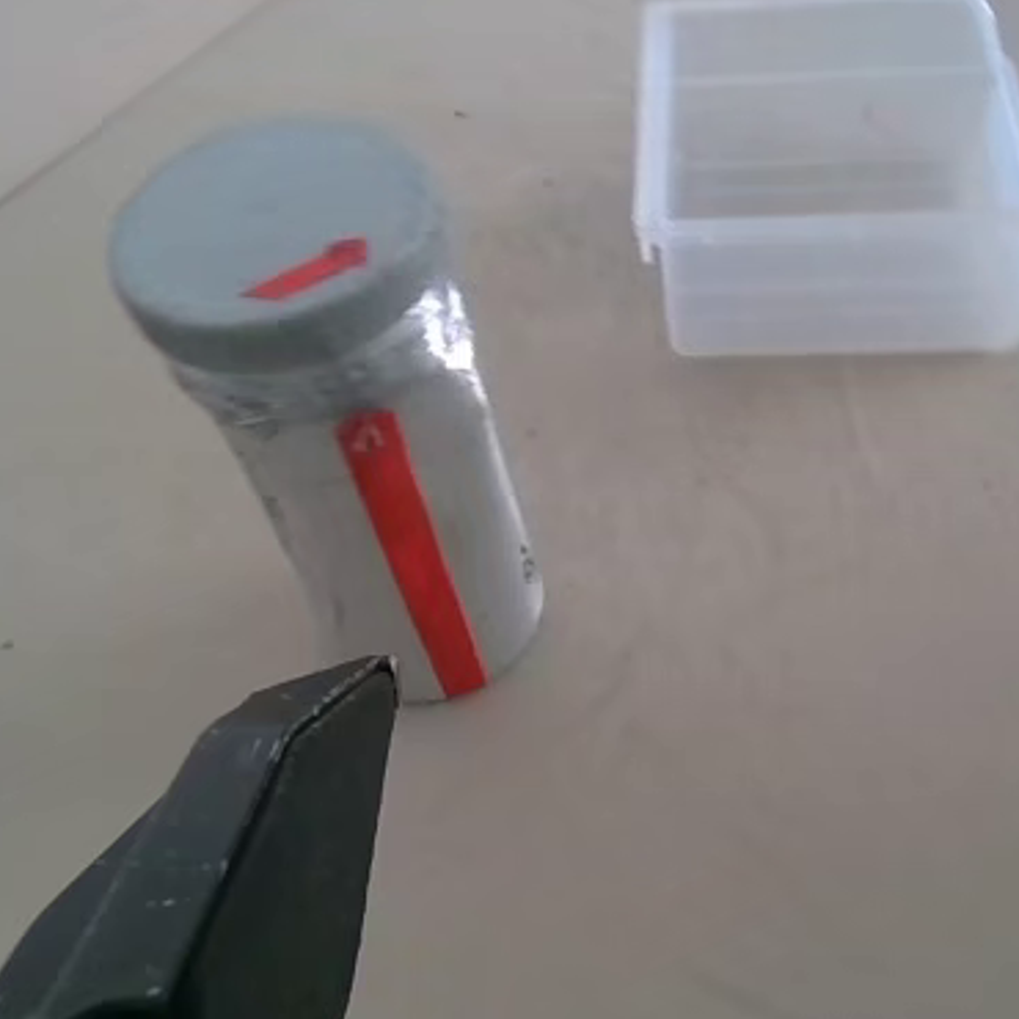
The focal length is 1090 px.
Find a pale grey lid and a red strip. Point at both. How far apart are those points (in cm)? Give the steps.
Pale grey lid: at (290, 235), depth ~ 16.2 cm
Red strip: at (370, 436), depth ~ 17.8 cm
Gap in the image plane ~ 2.9 cm
Depth gap = 17.8 - 16.2 = 1.6 cm
Distance = sqrt(gap in the image plane**2 + depth gap**2) = sqrt(2.9**2 + 1.6**2) = 3.3 cm
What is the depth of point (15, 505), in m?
0.280
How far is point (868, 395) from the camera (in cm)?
27.6
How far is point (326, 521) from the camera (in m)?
0.191
